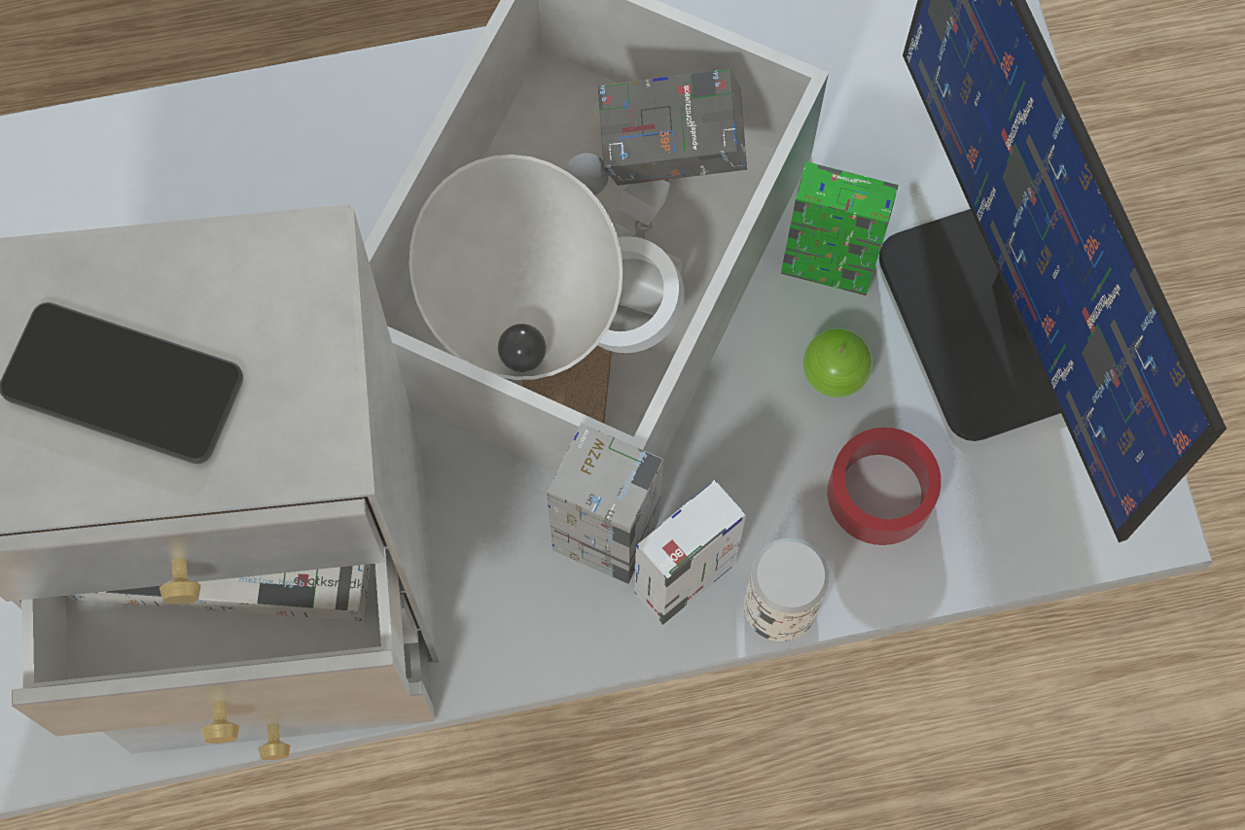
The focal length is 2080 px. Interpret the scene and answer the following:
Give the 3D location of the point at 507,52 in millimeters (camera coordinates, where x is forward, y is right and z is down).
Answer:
(1949, -108, -340)

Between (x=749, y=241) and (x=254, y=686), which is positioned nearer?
(x=254, y=686)

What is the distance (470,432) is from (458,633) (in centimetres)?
19.1

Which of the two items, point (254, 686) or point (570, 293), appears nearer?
point (254, 686)

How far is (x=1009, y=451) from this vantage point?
193.8 cm

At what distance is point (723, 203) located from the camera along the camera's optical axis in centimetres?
201.4

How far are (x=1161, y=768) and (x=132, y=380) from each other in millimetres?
1635

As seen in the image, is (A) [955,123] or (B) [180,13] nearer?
(A) [955,123]

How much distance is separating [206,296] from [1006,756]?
1497mm

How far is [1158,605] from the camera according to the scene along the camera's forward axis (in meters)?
2.65

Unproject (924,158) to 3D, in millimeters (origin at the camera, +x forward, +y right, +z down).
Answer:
(2034, 296, -251)

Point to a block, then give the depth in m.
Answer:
(644, 199), 1.910 m

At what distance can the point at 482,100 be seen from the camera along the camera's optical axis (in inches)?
76.33

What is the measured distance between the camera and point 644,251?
6.170 ft

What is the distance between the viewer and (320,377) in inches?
54.67

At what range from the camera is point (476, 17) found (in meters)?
2.92

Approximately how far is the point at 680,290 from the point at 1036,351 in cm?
32.8

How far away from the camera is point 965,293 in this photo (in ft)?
6.49
